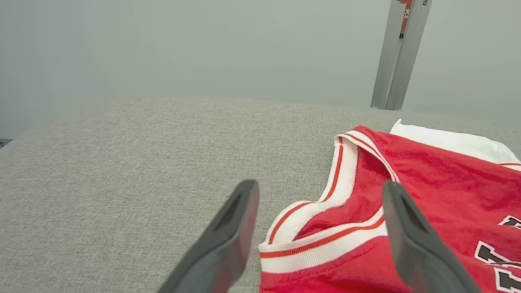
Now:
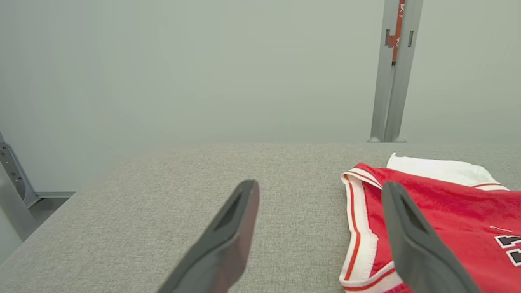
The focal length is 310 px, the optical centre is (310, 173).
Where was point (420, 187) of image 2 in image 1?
[429, 157]
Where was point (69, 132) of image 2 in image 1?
[35, 74]
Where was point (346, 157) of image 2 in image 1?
[342, 120]
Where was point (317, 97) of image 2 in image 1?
[315, 55]
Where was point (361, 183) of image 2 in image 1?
[357, 148]
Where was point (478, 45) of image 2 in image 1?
[501, 10]
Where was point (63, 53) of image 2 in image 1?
out of view
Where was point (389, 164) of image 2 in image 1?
[393, 130]
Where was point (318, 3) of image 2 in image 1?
out of view
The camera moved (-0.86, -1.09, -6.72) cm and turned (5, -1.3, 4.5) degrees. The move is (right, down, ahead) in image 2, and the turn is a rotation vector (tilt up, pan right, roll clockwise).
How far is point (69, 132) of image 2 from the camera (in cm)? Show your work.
Same point in image 1: (35, 74)
Lens distortion: too large to triangulate
Depth by eye ~ 77.9 cm
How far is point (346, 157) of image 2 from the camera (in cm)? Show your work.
Same point in image 1: (342, 120)
Lens distortion: small
Without the rotation = (342, 120) rotated by (-5, 1.3, -4.5) degrees = (346, 145)
Disparity in y = 145 - 157 = -12 px
Pixels from centre = 145 - 173 = -28 px
Depth = (focal length * move down - pixels from centre * move ahead) / disparity = (310 * (-1.09) - (-28) * (-6.72)) / (-12) = (-337.9 - 188.16) / (-12) = -526.06 / (-12) = 43.8 cm
